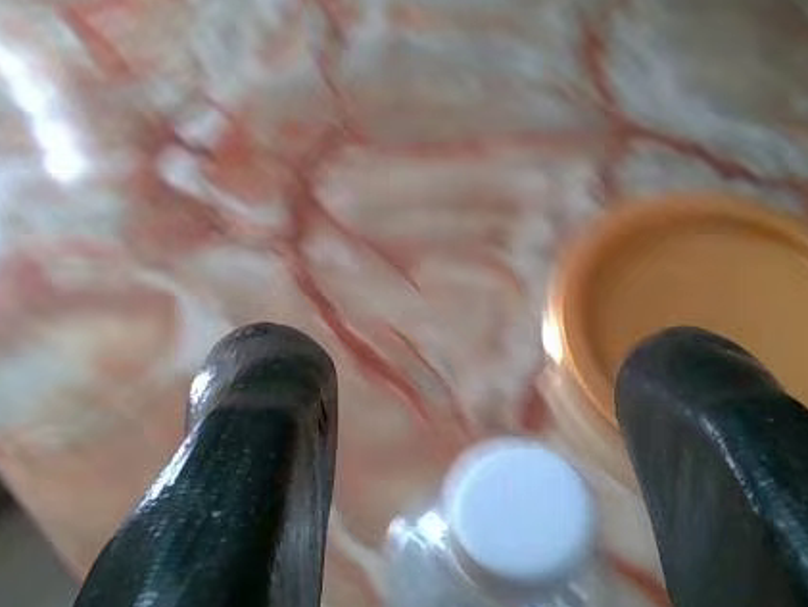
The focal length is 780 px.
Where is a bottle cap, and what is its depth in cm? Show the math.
Pixel: (519, 509)
Edge pixels: (459, 461), (582, 559)
Size in pixels = √((582 − 459)² + (559 − 461)²) = 157 px
True size ≈ 2.7 cm
Depth = focal length × true size ÷ size in pixels = 780 × 2.7 ÷ 157 = 13.4 cm
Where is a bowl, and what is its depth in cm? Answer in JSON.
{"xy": [726, 306], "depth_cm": 28.3}
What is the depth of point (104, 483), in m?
0.280
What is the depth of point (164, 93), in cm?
40.6
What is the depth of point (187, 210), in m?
0.359
